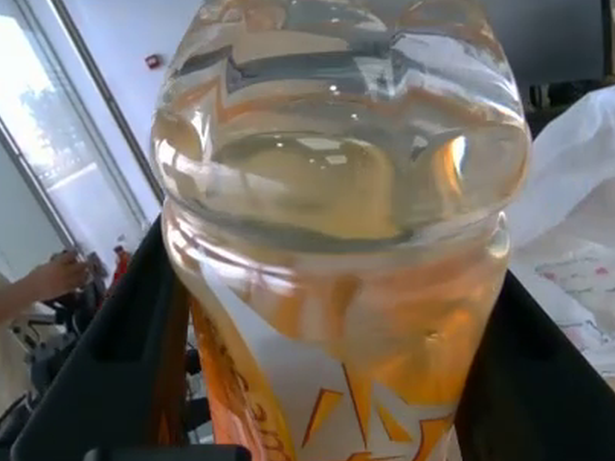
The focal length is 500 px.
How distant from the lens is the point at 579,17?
720 millimetres

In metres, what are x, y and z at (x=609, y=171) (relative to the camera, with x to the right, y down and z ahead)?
(0.341, -0.067, 0.594)

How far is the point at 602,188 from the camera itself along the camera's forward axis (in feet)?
1.964

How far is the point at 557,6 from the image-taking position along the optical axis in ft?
2.443

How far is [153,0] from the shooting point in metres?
3.414

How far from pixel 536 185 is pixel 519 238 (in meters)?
0.063

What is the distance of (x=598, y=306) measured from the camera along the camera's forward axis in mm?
476

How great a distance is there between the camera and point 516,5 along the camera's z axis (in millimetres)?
812

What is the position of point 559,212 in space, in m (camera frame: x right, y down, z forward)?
(0.285, -0.020, 0.593)

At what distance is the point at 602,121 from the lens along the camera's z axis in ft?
1.861

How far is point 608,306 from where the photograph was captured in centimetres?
47.0

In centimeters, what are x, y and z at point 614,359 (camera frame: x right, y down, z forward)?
(22.7, 9.6, 39.1)

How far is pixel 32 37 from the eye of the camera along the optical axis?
3.360 meters
